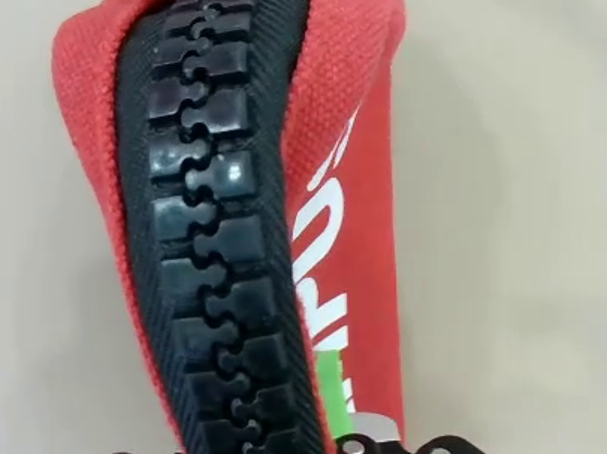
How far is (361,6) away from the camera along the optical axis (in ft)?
0.272

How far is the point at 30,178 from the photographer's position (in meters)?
0.159

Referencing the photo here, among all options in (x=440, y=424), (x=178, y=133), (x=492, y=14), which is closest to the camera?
(x=178, y=133)

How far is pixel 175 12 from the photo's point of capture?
0.232ft

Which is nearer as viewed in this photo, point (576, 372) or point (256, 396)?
point (256, 396)

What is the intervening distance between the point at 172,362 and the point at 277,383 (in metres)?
0.013

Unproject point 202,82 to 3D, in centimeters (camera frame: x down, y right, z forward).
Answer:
(-1.7, -1.2, 6.2)

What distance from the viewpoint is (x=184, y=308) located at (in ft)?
0.203

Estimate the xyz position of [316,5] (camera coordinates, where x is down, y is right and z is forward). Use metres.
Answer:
(-0.033, 0.002, 0.077)

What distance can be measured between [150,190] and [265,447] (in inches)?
1.44

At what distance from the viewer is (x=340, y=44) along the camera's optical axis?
0.077 metres

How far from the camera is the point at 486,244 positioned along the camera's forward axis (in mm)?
189

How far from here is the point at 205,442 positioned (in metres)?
0.067

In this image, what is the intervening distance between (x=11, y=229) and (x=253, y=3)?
13.2 cm

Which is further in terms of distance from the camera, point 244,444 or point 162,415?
point 162,415

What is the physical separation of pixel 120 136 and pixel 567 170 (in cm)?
17.3

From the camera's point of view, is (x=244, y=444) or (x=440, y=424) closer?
(x=244, y=444)

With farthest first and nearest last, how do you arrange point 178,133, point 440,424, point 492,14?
point 440,424 > point 492,14 > point 178,133

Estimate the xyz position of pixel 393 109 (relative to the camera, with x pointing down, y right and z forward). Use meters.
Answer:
(-0.038, 0.030, 0.172)

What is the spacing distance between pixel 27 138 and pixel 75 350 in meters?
0.075

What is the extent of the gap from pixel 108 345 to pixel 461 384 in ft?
0.442

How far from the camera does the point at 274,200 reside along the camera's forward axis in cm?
6.2

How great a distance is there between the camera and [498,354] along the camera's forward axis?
0.202 meters
